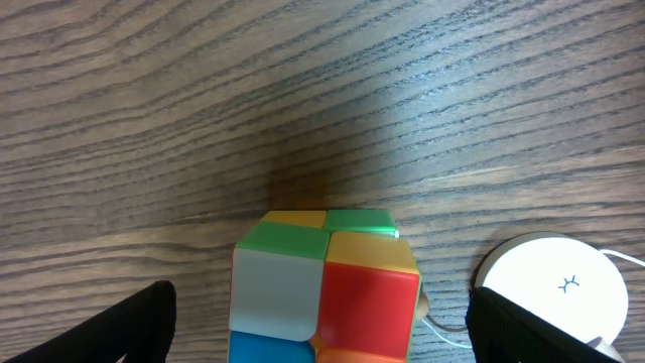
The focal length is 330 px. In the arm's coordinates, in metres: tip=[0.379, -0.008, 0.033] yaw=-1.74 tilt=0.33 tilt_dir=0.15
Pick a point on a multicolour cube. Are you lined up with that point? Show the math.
Multicolour cube: pixel (326, 281)
Where the gripper would land: (320, 298)
Gap right in the picture ≈ 0.003 m
Gap up in the picture ≈ 0.008 m
Picture right, in the arm's axes = (cos(yaw), sin(yaw)) = (cos(-1.74), sin(-1.74)) = (-0.168, -0.986)
Picture up, in the arm's axes = (-sin(yaw), cos(yaw)) = (0.986, -0.168)
Move = gap right × picture right + gap up × picture up = 0.003 × (-0.168, -0.986) + 0.008 × (0.986, -0.168) = (0.007, -0.004) m
New position = tip + move = (0.379, -0.008) + (0.007, -0.004) = (0.386, -0.012) m
Length of the move = √(0.007² + (-0.004)²) = 0.008 m
Lined up (within 0.02 m)? 0.008 < 0.02, so yes
